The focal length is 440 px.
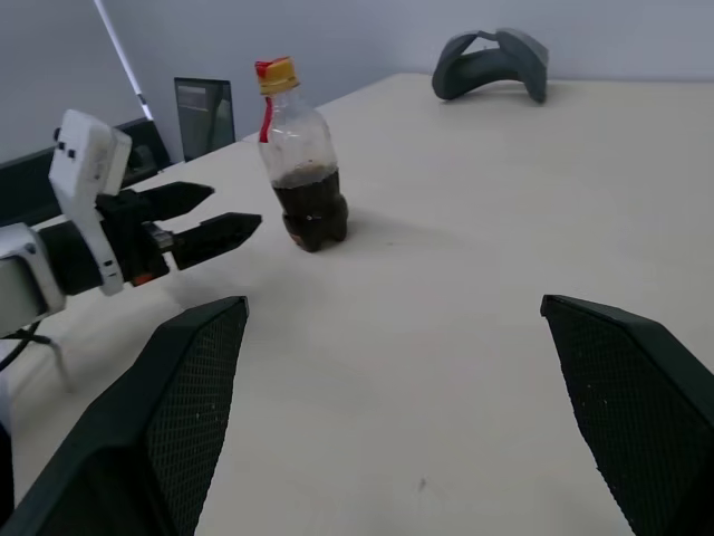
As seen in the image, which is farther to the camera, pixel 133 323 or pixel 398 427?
pixel 133 323

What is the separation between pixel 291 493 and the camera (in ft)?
0.707

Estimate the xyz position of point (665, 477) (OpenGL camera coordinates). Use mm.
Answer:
(47, -31, -64)

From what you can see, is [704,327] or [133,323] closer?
[704,327]

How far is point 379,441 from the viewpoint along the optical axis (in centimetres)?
22.9

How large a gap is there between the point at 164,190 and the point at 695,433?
1.221ft

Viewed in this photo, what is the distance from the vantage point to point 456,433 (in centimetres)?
22.3

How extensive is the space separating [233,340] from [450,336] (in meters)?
0.208

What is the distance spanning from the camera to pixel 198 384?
73mm

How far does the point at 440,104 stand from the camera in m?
0.673

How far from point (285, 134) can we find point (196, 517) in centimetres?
30.5

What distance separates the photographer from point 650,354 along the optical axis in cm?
6.8

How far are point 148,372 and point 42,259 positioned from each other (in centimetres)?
25.7

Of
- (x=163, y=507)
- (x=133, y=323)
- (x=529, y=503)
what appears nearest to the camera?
(x=163, y=507)

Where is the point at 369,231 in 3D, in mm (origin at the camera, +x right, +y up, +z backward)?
(19, 34, -408)

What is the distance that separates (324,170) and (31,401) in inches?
10.89

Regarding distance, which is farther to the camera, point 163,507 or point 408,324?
point 408,324

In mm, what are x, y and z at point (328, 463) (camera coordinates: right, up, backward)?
(-10, -100, -224)

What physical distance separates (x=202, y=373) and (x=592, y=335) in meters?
0.072

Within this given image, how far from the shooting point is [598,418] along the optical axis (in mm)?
81

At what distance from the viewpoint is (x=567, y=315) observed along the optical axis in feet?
0.304

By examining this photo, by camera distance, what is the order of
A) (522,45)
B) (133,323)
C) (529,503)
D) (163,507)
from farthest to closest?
(522,45) > (133,323) > (529,503) > (163,507)

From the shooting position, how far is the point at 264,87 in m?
0.320
